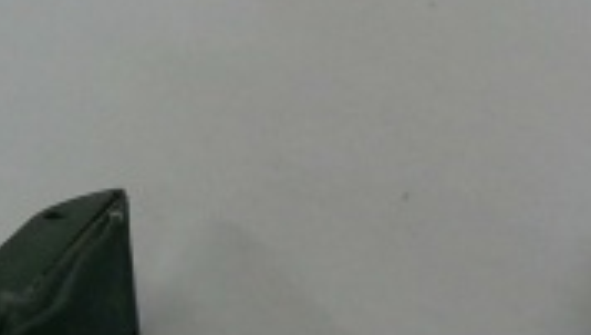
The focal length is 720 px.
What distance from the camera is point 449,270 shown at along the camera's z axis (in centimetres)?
10.7

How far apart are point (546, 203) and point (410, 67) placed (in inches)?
1.33

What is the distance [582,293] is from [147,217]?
6.7 centimetres

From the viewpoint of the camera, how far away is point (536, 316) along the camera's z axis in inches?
4.04

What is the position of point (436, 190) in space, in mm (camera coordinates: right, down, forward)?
(23, 4, 114)

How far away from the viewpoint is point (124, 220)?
0.291ft

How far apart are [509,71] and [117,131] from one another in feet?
0.223

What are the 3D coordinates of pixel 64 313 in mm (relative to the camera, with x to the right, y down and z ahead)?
(-21, 14, 69)

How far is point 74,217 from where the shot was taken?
0.082 m

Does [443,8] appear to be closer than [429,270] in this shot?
No

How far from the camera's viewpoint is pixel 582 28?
12.9cm

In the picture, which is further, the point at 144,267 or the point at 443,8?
the point at 443,8

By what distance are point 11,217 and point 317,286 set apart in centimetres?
5.0

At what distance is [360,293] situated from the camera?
0.106 meters

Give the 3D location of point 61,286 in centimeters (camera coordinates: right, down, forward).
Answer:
(-2.2, 1.1, 7.0)

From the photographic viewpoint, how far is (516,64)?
4.94 inches

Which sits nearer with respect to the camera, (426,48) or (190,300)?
(190,300)

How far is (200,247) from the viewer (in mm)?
112

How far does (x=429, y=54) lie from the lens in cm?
12.8

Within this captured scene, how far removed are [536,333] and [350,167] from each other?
3.8cm
